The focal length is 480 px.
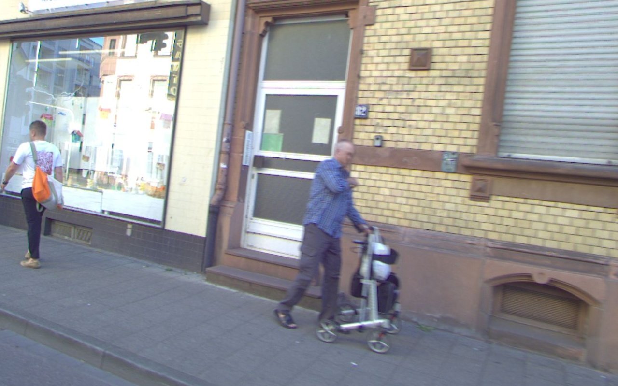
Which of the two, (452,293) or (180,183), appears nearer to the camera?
(452,293)

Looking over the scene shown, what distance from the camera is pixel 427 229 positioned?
5.22 metres

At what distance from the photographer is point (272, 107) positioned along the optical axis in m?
6.20

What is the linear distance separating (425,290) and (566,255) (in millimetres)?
1299

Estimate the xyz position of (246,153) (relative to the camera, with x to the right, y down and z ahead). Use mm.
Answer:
(-832, -501, 6245)

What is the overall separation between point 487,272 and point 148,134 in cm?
540

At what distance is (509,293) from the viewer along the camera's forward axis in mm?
4988

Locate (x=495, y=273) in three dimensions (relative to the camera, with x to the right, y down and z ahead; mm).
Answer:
(1786, 755, 4814)

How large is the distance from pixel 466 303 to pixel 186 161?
12.5ft

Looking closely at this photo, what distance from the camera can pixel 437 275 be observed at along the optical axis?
16.5 feet

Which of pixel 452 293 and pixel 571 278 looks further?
pixel 452 293

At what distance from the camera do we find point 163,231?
6439mm

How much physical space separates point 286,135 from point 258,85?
0.77 meters

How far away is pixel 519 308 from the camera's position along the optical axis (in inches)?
195

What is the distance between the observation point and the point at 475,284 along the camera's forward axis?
4880mm

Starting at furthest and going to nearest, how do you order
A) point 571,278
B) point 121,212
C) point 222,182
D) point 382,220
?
point 121,212, point 222,182, point 382,220, point 571,278

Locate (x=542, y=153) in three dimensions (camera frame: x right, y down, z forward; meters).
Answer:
(2.29, -0.37, 4.96)

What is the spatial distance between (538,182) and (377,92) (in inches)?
73.5

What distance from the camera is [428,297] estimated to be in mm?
5067

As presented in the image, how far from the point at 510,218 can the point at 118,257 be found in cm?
507

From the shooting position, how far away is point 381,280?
14.2 feet

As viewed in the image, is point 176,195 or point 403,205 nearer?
point 403,205

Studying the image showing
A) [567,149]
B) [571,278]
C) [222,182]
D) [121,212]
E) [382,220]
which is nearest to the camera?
[571,278]
